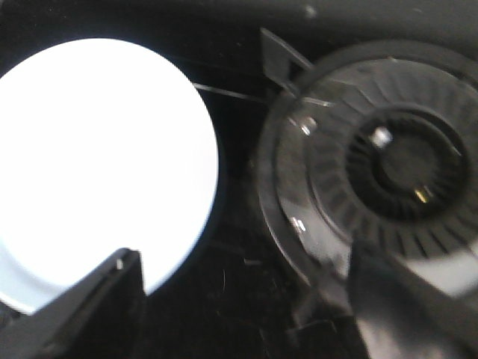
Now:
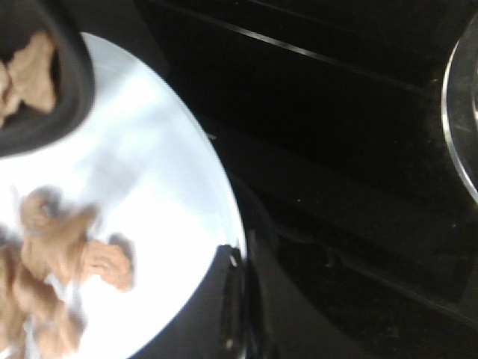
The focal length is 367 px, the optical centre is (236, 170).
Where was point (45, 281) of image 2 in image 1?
out of view
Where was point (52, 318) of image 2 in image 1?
out of view
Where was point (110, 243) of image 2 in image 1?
out of view
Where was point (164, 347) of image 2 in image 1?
on the gripper
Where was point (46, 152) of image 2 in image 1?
out of view
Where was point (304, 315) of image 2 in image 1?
on the gripper
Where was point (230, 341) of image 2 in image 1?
on the gripper
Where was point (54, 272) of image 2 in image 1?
out of view
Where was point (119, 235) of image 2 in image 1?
out of view
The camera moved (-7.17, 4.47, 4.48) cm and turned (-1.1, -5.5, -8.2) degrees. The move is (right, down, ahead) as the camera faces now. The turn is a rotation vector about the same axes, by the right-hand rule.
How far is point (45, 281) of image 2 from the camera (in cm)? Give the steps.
In image 1: out of view, so can't triangulate
Depth ≈ 13.8 cm
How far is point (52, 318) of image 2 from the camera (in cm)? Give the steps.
In image 1: out of view, so can't triangulate
Depth ≈ 13.6 cm
